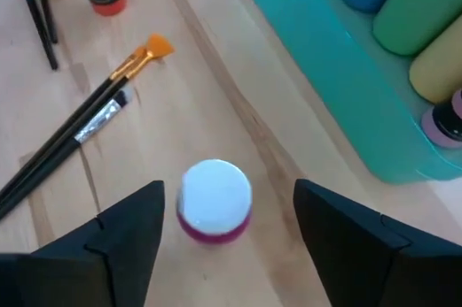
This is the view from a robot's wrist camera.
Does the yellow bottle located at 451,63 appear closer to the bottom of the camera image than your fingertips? no
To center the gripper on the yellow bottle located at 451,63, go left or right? right
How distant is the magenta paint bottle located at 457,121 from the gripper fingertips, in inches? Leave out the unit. 6.7
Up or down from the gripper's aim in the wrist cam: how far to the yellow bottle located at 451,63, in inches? up by 1.6
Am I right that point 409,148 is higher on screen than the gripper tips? yes
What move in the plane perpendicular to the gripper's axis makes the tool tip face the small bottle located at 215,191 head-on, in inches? left by 0.3, up by 0.2
